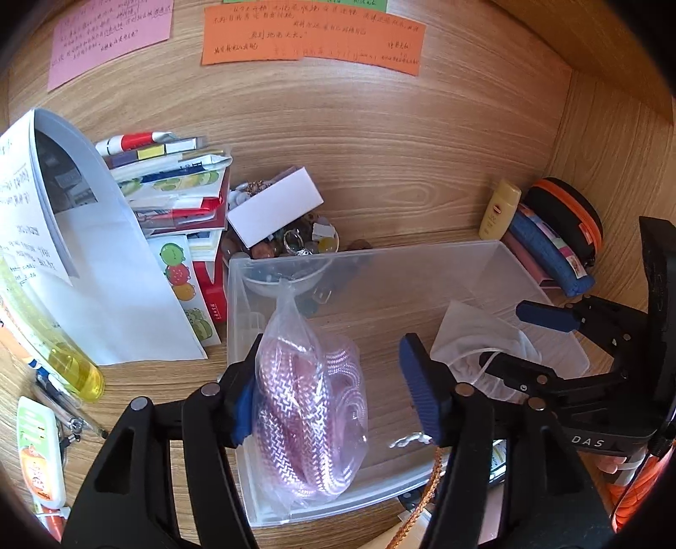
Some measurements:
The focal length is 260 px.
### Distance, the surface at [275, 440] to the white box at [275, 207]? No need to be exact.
16 cm.

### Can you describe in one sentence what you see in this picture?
A clear plastic bin holding a bagged rope and other small things sits on a wooden surface, surrounded by papers, bottles and pouches, with black gripper parts in the foreground and handwritten notes on the wooden wall behind.

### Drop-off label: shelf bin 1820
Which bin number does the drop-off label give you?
Shelf bin 1820

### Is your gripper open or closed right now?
The gripper is open.

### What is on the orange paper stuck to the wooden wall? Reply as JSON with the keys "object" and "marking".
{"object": "orange paper", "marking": "handwritten text"}

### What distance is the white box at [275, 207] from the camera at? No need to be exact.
19 cm.

